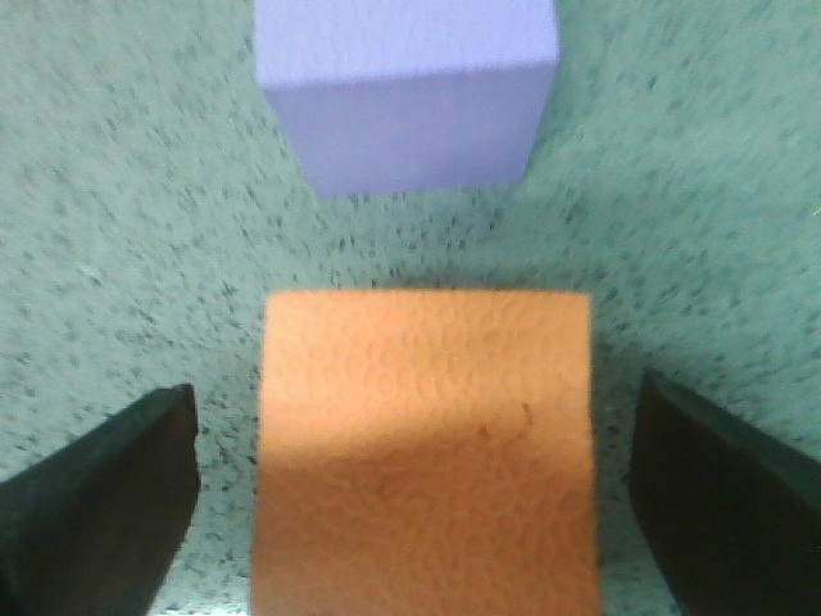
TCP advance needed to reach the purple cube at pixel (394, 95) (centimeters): 3.6
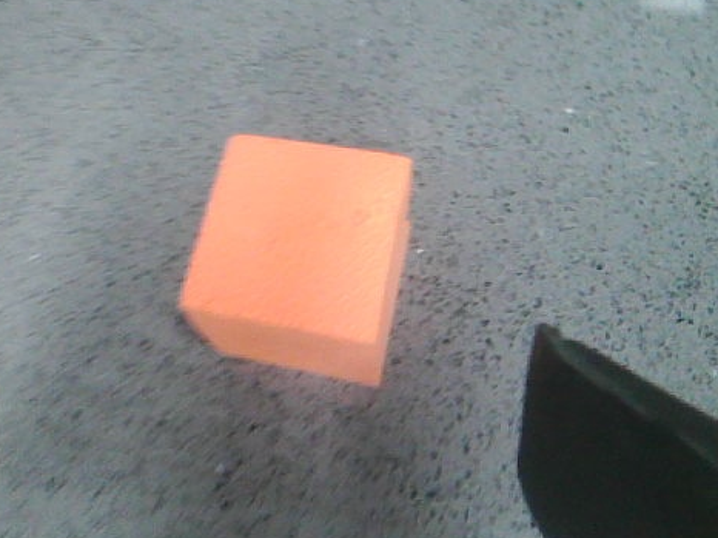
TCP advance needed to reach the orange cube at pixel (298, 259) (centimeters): 10.5
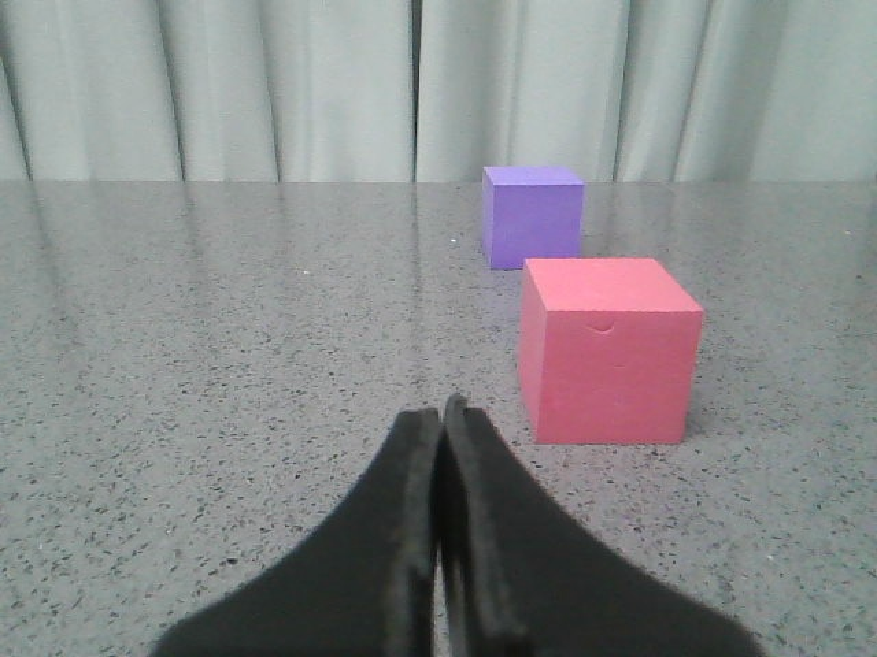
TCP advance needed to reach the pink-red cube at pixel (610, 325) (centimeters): 13.9
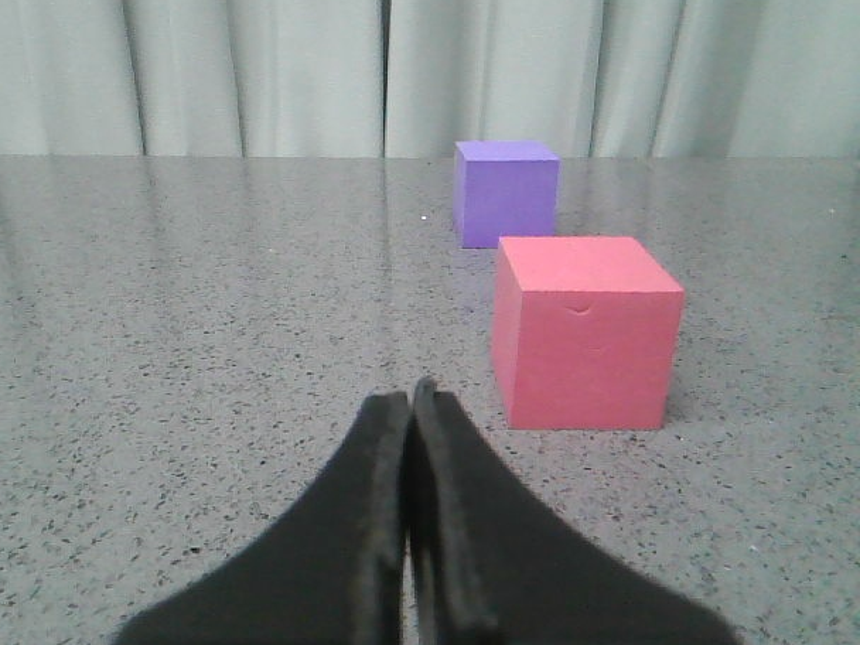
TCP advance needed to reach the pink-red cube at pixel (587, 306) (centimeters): 13.8
